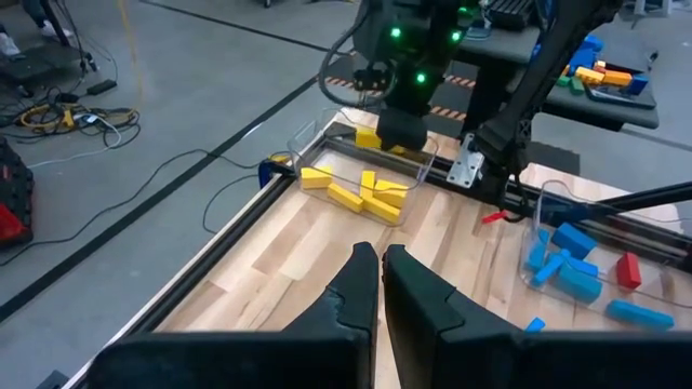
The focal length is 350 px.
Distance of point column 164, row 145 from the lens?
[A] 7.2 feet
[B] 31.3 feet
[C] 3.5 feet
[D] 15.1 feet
[A]
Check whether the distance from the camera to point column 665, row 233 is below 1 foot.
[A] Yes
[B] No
[B]
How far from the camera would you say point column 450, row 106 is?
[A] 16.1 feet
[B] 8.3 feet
[B]
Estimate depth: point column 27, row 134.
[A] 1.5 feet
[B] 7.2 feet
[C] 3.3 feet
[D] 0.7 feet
[B]
